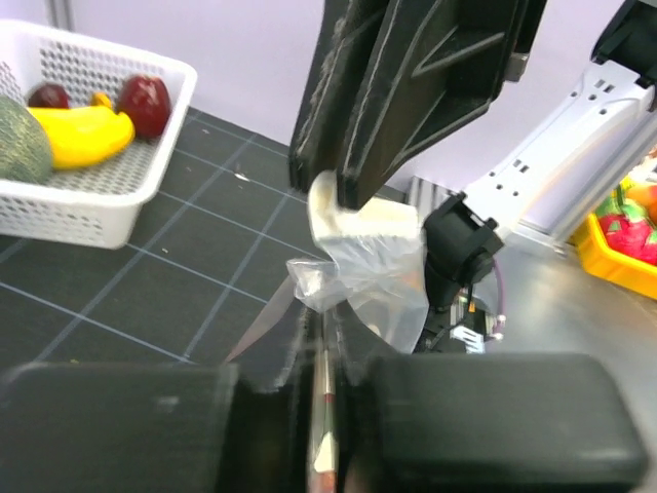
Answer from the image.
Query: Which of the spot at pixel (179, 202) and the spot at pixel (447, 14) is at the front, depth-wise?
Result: spot at pixel (447, 14)
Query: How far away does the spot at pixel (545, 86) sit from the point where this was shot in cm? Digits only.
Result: 62.8
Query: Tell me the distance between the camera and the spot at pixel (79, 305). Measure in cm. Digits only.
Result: 39.2
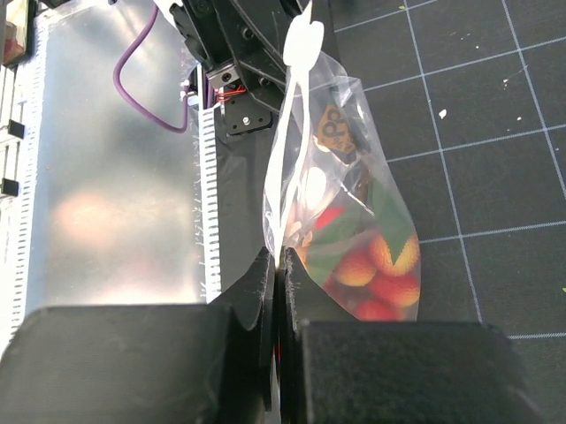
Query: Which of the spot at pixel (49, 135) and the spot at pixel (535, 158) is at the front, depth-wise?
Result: spot at pixel (535, 158)
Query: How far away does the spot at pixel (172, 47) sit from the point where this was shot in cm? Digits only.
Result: 57.5
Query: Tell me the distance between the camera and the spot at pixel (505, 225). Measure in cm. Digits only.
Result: 36.9
